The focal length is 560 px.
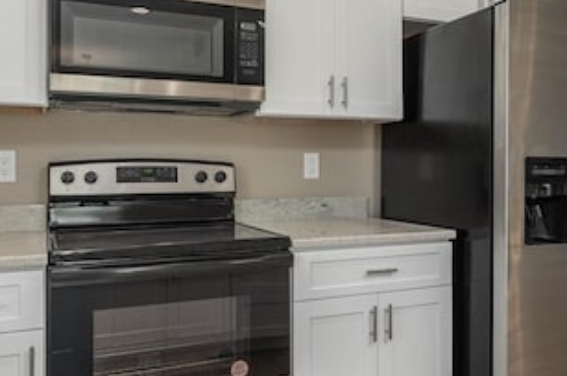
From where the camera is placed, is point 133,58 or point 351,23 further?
point 351,23

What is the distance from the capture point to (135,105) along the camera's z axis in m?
2.16

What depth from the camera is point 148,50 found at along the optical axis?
1.99 meters

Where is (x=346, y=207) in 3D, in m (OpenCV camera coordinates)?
(0.31, 0.09, 2.81)

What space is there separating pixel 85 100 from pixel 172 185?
1.71 ft

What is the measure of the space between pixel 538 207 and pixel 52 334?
1.79 meters

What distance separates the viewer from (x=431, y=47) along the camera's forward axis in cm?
244

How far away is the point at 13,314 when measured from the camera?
5.27 ft

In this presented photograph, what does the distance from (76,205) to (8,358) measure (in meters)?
0.72

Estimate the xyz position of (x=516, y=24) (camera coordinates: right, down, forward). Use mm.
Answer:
(846, -599, 2068)

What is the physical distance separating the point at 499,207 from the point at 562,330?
554 millimetres

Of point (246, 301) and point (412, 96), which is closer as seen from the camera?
point (246, 301)

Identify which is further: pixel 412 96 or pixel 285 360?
pixel 412 96

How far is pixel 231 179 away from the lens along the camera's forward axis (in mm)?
2474

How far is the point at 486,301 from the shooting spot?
2.19 meters

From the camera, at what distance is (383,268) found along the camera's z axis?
7.20ft

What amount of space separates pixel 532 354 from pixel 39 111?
2105 millimetres

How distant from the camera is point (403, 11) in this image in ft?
8.42

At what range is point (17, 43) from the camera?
188 cm

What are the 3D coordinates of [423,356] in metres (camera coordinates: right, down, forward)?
(0.56, 0.68, 2.29)

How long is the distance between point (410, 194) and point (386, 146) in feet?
1.05
